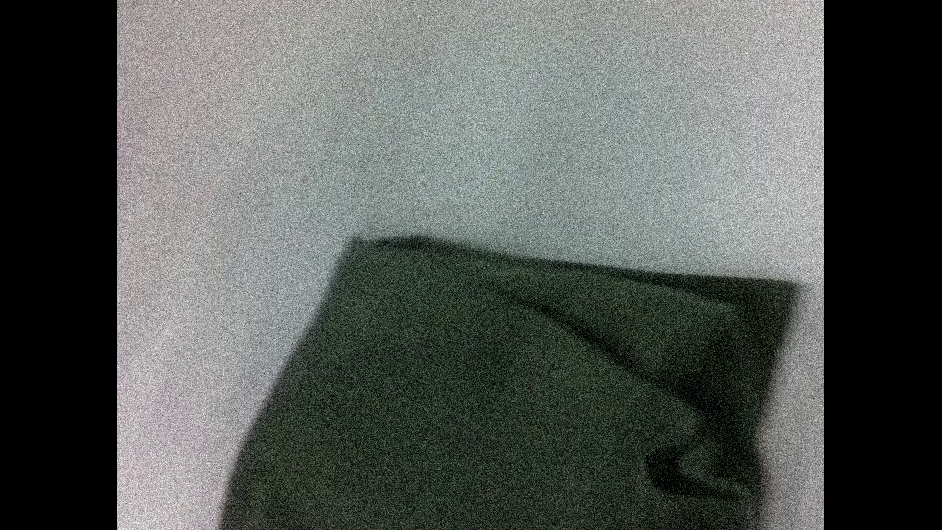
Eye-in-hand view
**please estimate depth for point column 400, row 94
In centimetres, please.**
Depth: 41.2 centimetres.

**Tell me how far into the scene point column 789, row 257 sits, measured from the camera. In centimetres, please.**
26.6 centimetres, roughly.

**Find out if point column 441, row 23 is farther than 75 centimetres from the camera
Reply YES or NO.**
NO

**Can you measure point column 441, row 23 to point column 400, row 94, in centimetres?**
About 4.9 centimetres, straight-line.

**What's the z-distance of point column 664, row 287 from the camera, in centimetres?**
Approximately 28.1 centimetres.

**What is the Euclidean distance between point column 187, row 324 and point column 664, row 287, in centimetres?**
33.6 centimetres or so.

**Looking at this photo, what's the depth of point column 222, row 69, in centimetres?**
Close to 52.9 centimetres.

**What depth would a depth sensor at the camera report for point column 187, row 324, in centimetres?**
Maybe 46.7 centimetres.

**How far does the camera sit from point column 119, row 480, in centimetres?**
46.1 centimetres or so.

